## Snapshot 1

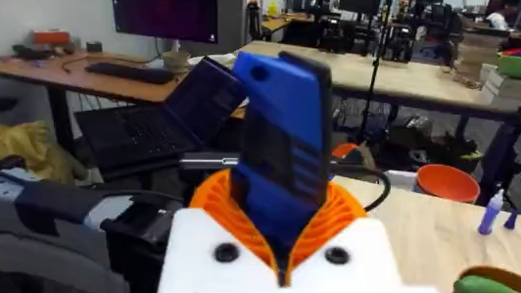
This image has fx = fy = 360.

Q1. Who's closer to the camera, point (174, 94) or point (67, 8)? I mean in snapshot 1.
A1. point (174, 94)

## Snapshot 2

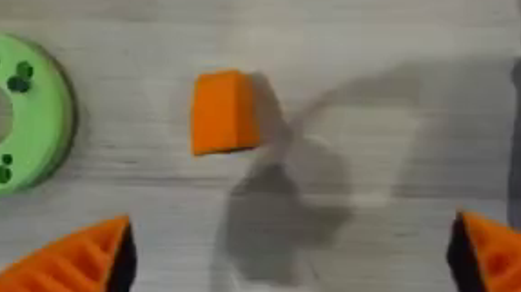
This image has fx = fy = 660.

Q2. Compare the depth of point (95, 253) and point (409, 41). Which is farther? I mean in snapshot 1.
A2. point (409, 41)

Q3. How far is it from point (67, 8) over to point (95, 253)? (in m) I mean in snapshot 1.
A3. 2.2

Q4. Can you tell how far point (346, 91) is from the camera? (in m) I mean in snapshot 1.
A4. 2.0

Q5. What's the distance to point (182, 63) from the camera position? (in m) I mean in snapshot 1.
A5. 1.9

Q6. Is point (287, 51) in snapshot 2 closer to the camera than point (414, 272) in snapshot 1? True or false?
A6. true

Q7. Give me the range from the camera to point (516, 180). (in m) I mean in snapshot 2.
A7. 0.4

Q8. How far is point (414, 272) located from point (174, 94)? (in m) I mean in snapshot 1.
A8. 0.8

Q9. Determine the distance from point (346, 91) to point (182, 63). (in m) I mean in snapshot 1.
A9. 0.9

